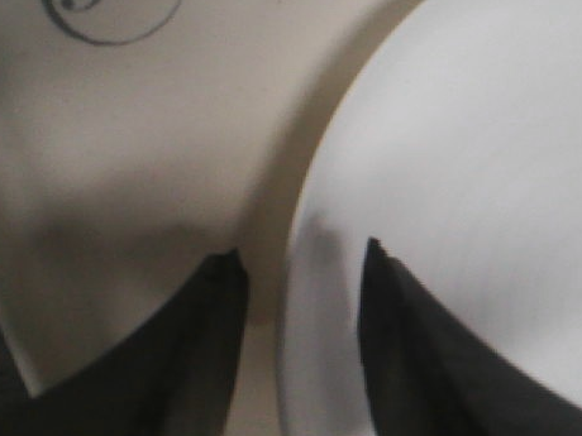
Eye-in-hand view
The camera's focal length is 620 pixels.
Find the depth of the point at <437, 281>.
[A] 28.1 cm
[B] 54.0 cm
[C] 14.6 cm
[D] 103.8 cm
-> [C] 14.6 cm
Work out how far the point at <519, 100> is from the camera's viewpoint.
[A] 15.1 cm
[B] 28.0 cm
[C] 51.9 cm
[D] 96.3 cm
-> [A] 15.1 cm
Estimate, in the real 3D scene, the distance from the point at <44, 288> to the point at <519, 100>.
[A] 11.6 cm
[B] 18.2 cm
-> [A] 11.6 cm
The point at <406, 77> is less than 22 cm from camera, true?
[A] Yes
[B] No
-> [A] Yes
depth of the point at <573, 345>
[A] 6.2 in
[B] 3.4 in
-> [A] 6.2 in
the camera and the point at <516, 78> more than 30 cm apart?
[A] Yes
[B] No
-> [B] No
